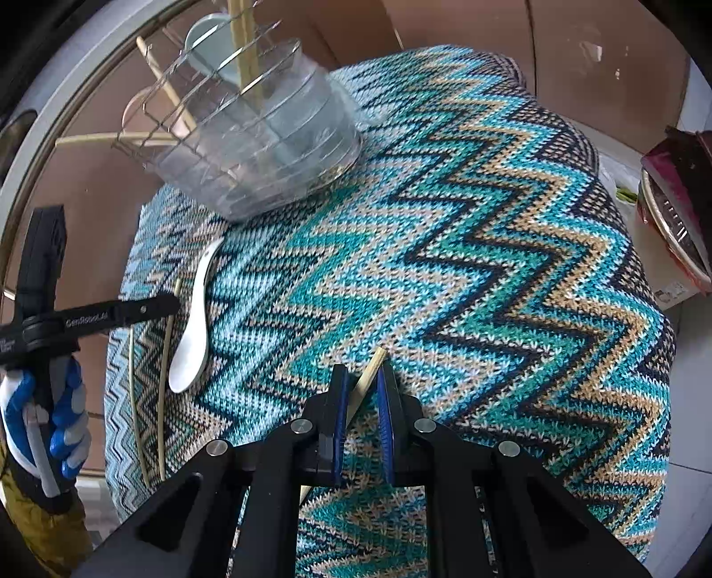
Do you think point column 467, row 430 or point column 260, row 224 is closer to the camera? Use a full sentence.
When point column 467, row 430 and point column 260, row 224 are compared by distance to the camera, the closer is point column 467, row 430.
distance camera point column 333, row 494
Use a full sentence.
The z-distance from the camera to point column 333, row 494 is 4.4 inches.
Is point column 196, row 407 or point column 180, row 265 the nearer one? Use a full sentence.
Looking at point column 196, row 407 and point column 180, row 265, the camera sits closer to point column 196, row 407.
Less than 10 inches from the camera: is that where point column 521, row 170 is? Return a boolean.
true
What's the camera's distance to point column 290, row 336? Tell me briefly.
The scene depth at point column 290, row 336 is 6.0 inches.
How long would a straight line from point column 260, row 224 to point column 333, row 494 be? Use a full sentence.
Measured in 3D, the distance from point column 260, row 224 to point column 333, row 494 is 7.4 inches.
